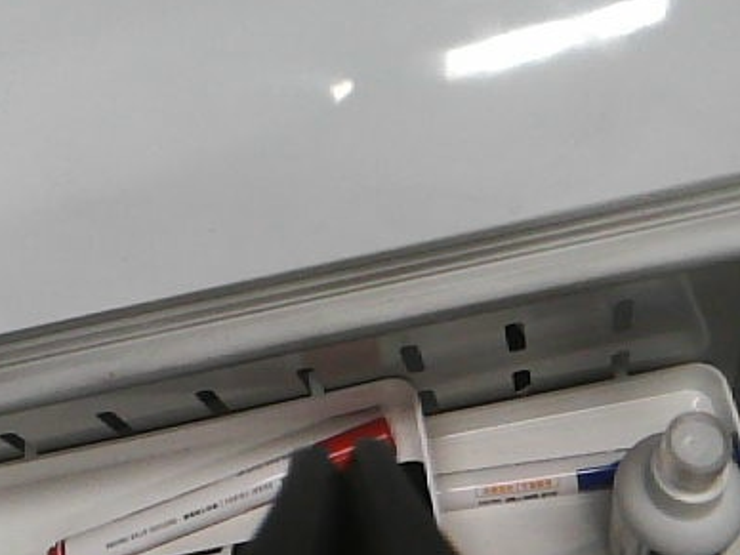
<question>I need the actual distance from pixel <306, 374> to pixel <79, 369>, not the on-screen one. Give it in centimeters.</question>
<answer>About 13.2 centimeters, straight-line.</answer>
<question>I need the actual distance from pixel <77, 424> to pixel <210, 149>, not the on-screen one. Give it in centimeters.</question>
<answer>About 18.5 centimeters, straight-line.</answer>
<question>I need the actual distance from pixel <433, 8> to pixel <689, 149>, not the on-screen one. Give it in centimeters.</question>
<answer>About 6.5 centimeters, straight-line.</answer>
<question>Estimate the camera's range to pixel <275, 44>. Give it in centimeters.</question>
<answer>I'd estimate 20.6 centimeters.</answer>
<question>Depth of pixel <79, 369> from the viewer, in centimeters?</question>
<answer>Depth: 22.9 centimeters.</answer>
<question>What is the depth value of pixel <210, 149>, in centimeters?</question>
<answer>21.3 centimeters from the camera.</answer>
